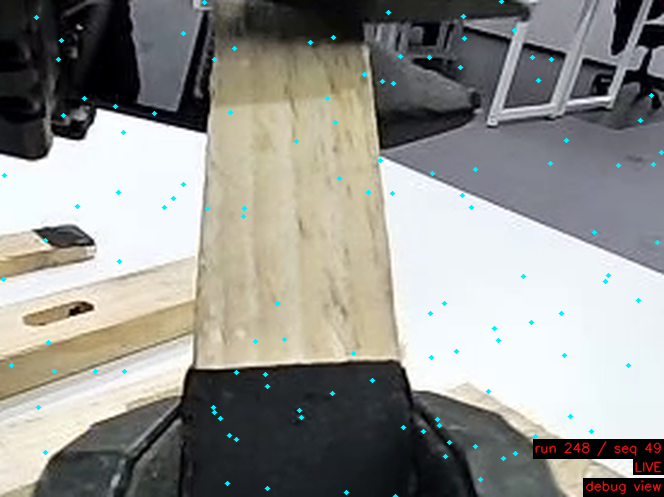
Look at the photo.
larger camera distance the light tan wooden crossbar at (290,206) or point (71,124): Point (71,124).
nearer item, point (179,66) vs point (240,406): Point (240,406).
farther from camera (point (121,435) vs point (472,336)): Point (472,336).
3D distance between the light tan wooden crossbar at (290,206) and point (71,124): 7 cm.
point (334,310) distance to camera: 10 cm.
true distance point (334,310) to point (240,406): 2 cm.
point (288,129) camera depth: 12 cm.
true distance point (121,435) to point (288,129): 6 cm.
